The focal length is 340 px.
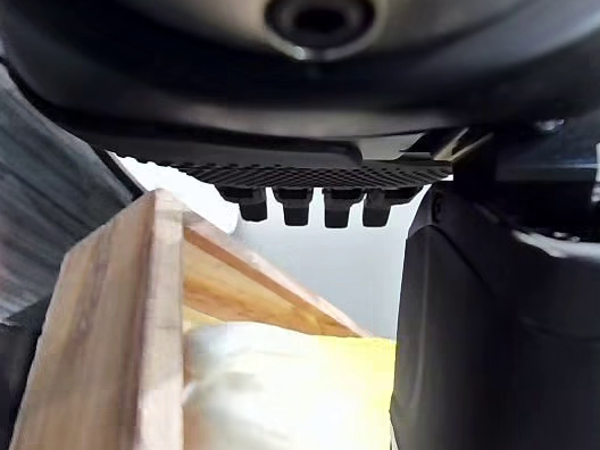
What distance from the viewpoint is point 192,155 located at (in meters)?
0.066

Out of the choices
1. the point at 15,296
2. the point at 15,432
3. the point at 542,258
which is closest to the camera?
the point at 542,258

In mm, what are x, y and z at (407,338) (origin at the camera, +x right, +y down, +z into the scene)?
(24, 25, 72)

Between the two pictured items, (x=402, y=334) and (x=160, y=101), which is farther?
(x=402, y=334)

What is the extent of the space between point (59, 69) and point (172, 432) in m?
0.075

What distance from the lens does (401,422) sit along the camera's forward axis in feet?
0.240

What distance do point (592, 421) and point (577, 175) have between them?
34 millimetres

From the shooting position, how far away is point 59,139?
104.3 cm

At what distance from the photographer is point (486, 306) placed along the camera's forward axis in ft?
0.161

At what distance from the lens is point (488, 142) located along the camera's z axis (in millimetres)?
54

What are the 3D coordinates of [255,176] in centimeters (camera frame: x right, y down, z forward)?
(-1.1, -1.1, 8.2)

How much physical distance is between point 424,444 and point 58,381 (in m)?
0.100

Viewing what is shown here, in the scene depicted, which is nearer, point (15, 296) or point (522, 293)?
point (522, 293)

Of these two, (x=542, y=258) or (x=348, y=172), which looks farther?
(x=348, y=172)

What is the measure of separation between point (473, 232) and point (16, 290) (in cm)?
89.3

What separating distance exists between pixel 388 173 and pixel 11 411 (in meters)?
0.129

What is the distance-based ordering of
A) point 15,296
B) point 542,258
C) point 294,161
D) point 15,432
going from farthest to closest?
point 15,296 > point 15,432 > point 294,161 > point 542,258

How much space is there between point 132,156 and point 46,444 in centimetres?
8.1

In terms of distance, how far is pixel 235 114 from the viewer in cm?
5.4

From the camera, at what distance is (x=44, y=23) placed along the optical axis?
46 millimetres

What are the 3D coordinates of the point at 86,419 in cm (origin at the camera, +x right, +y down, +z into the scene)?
(-5.3, 4.8, 8.3)

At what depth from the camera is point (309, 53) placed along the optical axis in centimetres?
4.8

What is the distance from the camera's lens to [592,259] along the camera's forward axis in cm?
3.8
